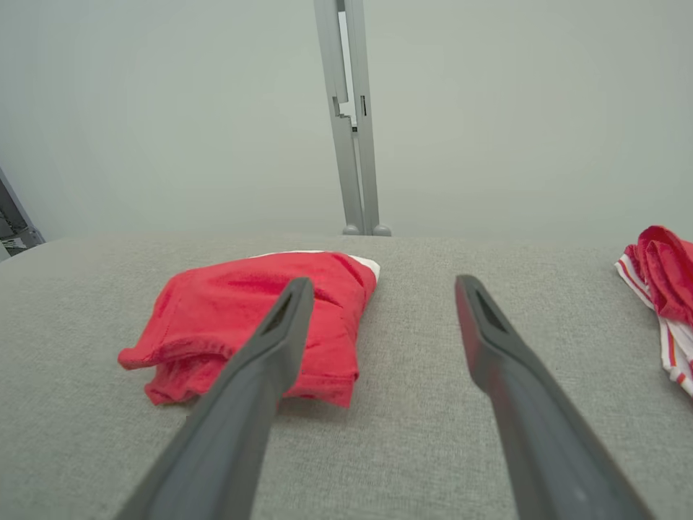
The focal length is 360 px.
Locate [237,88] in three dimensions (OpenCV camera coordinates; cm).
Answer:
(-21.6, -34.1, 71.8)

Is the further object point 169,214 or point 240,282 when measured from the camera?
point 169,214

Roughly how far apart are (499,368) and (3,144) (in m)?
1.36

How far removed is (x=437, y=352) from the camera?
0.26 meters

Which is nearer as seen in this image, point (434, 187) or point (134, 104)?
point (434, 187)

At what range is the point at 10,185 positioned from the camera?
3.485 feet

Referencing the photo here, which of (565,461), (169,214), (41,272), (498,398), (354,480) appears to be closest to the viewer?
(565,461)

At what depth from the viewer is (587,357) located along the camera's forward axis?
24.3 cm

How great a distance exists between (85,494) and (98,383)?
9.0 cm

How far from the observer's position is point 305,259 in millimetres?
295

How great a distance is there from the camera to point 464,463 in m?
0.20

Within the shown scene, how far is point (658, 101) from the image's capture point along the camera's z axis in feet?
1.70

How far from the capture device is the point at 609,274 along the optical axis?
325 millimetres

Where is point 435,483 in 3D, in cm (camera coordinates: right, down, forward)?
(4.8, 12.1, 18.8)

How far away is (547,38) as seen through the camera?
525mm

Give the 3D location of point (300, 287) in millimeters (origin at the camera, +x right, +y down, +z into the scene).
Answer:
(-13, 8, 104)

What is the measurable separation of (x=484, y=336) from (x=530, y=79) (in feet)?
2.08

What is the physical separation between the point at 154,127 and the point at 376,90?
51.7 cm

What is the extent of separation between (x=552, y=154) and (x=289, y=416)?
0.62 metres

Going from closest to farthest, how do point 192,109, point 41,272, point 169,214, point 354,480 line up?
point 354,480, point 41,272, point 192,109, point 169,214

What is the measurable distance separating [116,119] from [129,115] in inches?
1.69

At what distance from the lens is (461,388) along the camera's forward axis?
0.23m

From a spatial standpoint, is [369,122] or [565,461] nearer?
[565,461]
